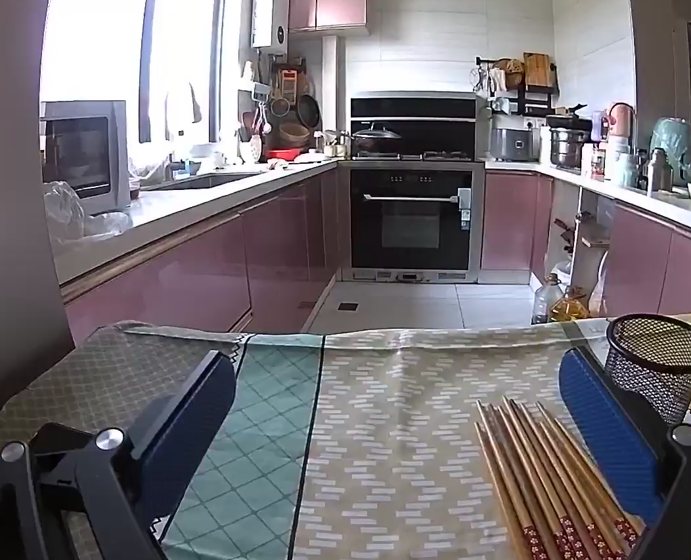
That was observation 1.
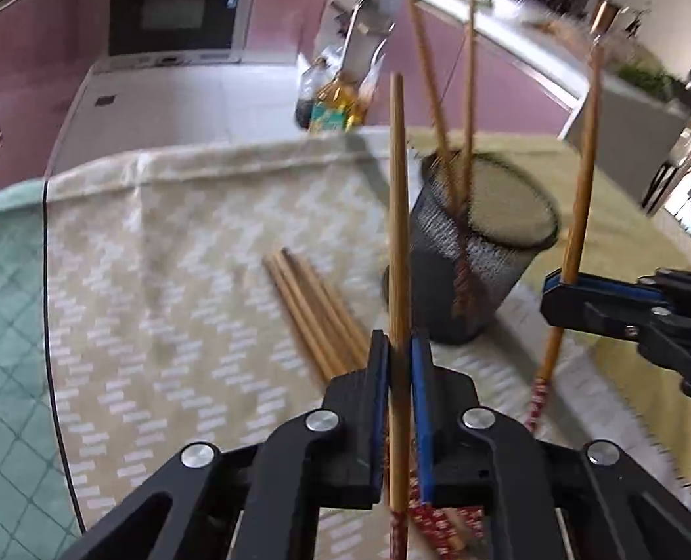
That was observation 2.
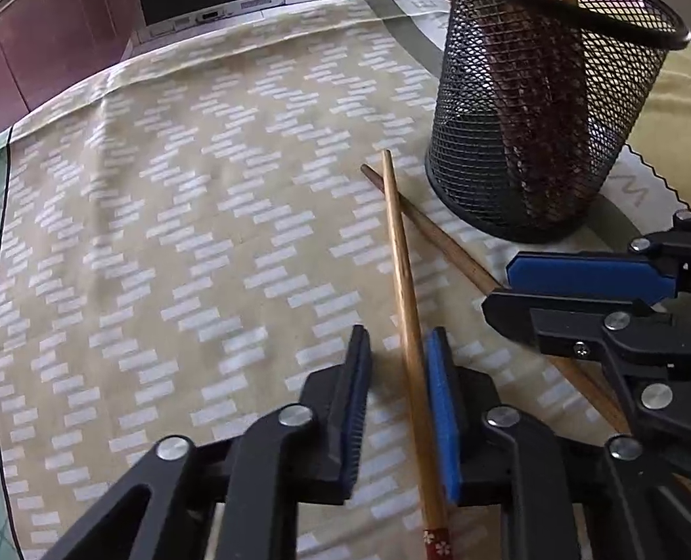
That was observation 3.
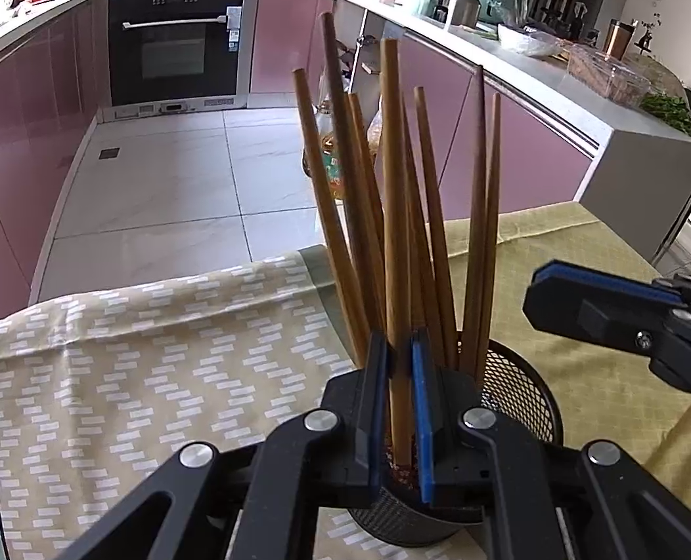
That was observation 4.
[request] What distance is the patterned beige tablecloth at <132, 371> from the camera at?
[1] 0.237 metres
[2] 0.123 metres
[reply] [1]
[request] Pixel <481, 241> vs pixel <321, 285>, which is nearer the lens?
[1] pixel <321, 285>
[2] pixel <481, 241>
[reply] [2]
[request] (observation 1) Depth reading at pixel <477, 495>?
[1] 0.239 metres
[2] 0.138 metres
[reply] [1]
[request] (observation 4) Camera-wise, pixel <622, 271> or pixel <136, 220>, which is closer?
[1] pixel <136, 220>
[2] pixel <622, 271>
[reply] [2]
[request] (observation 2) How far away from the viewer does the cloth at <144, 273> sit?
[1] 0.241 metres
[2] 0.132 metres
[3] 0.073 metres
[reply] [1]
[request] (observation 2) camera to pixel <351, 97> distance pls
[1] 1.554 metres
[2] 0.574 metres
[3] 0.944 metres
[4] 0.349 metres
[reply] [1]
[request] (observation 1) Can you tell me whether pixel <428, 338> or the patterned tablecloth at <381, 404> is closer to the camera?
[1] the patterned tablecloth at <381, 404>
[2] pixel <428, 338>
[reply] [1]
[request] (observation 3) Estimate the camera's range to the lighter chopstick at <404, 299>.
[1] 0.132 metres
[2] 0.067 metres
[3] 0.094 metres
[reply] [1]
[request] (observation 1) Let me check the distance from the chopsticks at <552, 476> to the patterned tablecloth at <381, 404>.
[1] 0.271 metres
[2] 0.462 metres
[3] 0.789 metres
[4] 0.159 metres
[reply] [4]
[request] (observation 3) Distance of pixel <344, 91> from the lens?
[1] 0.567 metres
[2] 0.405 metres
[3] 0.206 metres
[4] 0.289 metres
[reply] [3]
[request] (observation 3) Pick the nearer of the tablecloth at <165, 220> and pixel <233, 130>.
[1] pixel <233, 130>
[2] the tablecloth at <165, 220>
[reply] [2]
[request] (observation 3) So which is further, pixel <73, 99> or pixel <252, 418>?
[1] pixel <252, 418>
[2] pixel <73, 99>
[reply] [2]
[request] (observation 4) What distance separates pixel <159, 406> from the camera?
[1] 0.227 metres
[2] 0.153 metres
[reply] [1]
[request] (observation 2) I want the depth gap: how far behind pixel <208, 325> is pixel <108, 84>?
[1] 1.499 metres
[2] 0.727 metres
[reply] [1]
